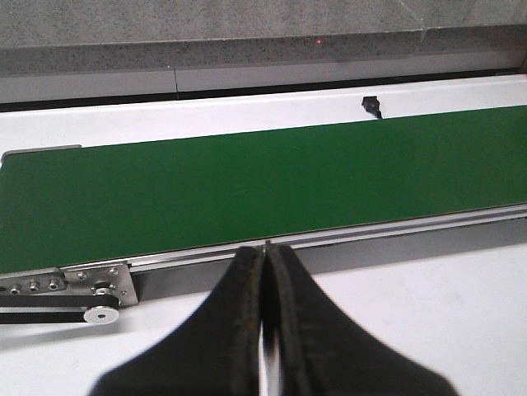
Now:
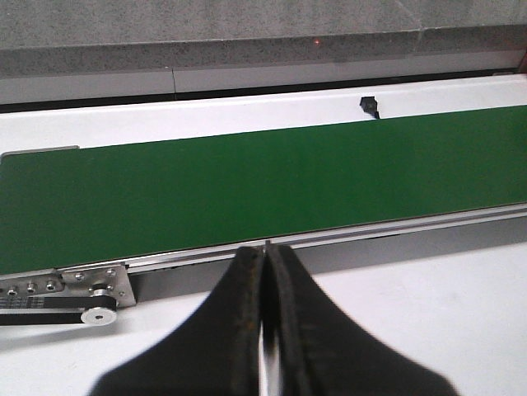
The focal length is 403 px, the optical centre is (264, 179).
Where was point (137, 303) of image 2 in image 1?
[140, 302]
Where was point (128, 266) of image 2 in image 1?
[130, 265]
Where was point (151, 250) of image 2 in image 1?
[152, 249]
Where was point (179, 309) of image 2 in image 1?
[181, 309]
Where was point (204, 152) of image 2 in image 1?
[207, 151]
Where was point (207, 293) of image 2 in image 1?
[207, 293]
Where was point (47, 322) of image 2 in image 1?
[49, 320]
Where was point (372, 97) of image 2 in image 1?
[374, 97]
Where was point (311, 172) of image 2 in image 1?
[314, 171]
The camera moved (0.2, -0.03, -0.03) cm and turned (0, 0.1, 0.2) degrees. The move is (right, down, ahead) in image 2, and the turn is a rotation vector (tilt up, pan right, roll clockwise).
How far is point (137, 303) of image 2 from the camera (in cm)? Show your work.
In image 1: (140, 302)
Lens distortion: small
Without the rotation = (140, 302) rotated by (0, -0.1, -0.2) degrees = (140, 302)
Disparity in x = 140 - 137 = 3 px, too small to triangulate
Estimated depth ≈ 38.3 cm
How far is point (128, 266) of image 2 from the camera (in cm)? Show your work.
In image 1: (130, 265)
Lens distortion: small
Without the rotation = (130, 265) rotated by (0, -0.1, -0.2) degrees = (130, 266)
Disparity in x = 130 - 128 = 2 px, too small to triangulate
Estimated depth ≈ 34.6 cm
